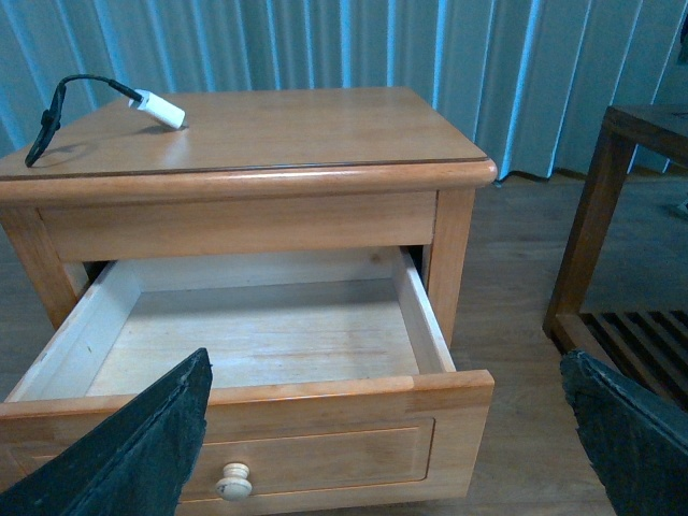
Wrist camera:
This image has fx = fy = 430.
For the knob to line up with the gripper, a person would need to move it in this view to the right.
The move from the drawer at <342, 402> to the knob at <232, 488> in camera left/right, up/down and forward/back is 7.6 cm to the left, 6.4 cm down and 1.0 cm forward.
